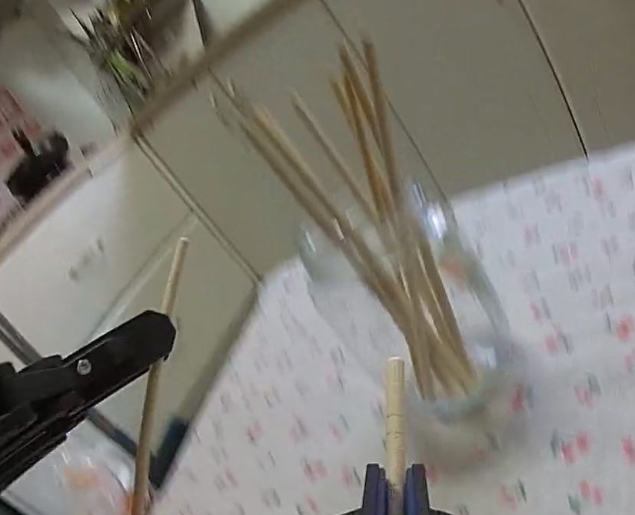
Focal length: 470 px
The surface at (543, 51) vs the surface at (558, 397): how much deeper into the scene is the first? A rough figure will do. roughly 0.62 m
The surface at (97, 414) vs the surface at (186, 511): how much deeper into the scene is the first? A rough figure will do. roughly 0.54 m
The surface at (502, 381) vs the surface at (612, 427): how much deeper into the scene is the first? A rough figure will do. roughly 0.06 m
